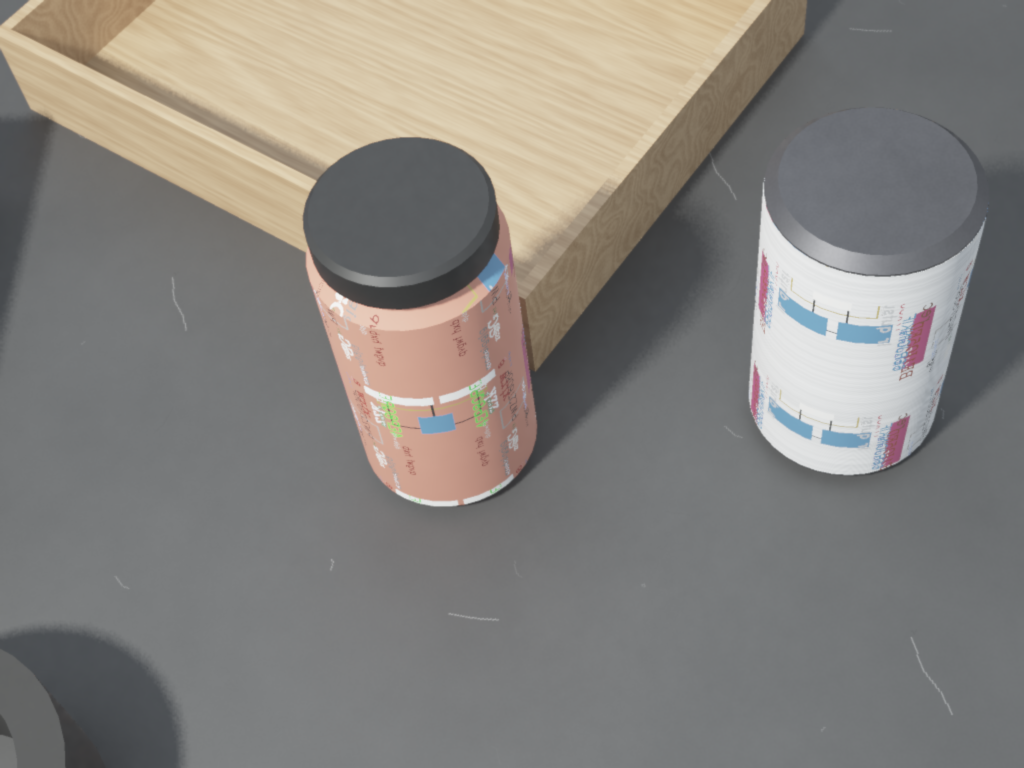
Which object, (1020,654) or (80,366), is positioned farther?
(80,366)

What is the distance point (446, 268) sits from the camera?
1.433 ft

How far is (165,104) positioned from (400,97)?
10.4cm

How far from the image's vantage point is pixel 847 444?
1.688 feet

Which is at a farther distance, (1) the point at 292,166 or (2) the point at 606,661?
(1) the point at 292,166

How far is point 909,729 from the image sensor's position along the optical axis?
483 millimetres

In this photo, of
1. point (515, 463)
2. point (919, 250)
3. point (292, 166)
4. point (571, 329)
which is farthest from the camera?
point (292, 166)

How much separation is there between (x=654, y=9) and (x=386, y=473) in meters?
0.263

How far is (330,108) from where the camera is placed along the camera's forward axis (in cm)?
65.5

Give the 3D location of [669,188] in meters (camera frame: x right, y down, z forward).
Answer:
(0.063, -0.078, 0.606)

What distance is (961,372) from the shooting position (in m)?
0.556

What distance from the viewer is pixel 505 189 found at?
0.620m

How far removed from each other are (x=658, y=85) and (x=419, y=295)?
0.804 ft

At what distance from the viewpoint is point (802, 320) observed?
18.48 inches

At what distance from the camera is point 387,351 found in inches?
18.09

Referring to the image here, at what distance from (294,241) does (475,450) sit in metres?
0.151

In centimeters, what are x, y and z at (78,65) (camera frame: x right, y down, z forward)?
(-17.7, -13.0, 62.2)
